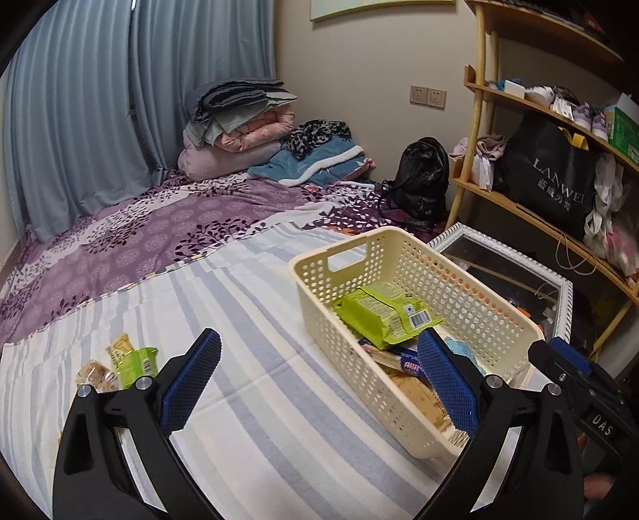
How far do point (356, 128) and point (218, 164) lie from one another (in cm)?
75.6

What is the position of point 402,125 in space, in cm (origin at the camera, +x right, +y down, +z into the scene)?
(40.2, -64.0, 97.4)

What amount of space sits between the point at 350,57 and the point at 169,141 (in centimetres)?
114.3

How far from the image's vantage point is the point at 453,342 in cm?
26.6

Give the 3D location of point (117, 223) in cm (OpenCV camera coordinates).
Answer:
(-89.7, -17.5, 82.8)

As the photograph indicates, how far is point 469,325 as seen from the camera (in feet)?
0.937

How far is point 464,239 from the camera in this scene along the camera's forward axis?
23.41 inches

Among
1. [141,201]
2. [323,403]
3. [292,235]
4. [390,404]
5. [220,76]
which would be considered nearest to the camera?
[390,404]

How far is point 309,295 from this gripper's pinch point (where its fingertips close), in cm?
12.6

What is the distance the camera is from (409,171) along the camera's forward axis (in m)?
0.871

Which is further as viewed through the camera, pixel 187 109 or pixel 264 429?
pixel 187 109

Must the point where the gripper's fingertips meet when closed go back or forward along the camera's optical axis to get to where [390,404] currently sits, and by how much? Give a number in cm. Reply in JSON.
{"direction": "forward", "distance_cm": 5.4}

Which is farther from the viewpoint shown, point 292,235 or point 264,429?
point 292,235

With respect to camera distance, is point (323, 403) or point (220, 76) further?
point (220, 76)

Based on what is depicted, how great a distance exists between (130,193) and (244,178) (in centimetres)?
68.4

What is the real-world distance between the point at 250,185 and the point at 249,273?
78.0cm

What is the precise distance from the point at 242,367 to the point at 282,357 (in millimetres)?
55

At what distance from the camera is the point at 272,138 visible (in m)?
1.217

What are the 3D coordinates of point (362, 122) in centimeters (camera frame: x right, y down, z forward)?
(23.9, -73.5, 112.9)

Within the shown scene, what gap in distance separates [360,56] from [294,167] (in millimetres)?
718

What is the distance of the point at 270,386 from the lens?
27.2cm

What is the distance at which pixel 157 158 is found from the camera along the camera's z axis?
3.585ft

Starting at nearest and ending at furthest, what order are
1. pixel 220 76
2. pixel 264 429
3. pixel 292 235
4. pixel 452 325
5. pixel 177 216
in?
pixel 264 429 → pixel 452 325 → pixel 292 235 → pixel 177 216 → pixel 220 76

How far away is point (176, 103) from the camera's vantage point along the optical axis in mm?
1081

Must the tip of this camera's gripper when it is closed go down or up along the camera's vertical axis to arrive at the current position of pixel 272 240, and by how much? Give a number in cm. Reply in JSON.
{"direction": "up", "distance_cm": 9.8}

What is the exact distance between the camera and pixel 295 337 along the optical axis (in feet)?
1.098

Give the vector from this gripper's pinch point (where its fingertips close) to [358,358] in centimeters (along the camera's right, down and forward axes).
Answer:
(3.9, 5.4, 8.4)
